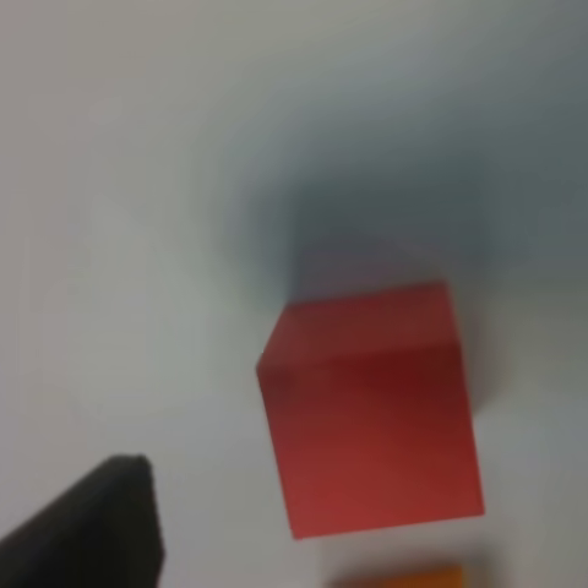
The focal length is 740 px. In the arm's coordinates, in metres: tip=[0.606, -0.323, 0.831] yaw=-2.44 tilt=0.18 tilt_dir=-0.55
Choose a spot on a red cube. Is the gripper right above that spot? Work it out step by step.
Red cube: pixel (370, 410)
Spot straight below the gripper: (399, 409)
Error right in the image ~ -0.006 m
Error up in the image ~ 0.000 m
Image right, in the arm's axes = (cos(yaw), sin(yaw)) = (cos(-2.44), sin(-2.44)) = (-0.764, -0.645)
Image up, in the arm's axes = (-sin(yaw), cos(yaw)) = (0.645, -0.764)
Move = error right * image right + error up * image up = -0.006 * (-0.764, -0.645) + 0.000 * (0.645, -0.764) = (0.005, 0.004) m
Target = tip + move = (0.606, -0.323) + (0.005, 0.004) = (0.611, -0.319) m
Distance to move = sqrt(0.005**2 + 0.004**2) = 0.006 m
Lined up (within 0.02 m)? 0.006 < 0.02, so yes
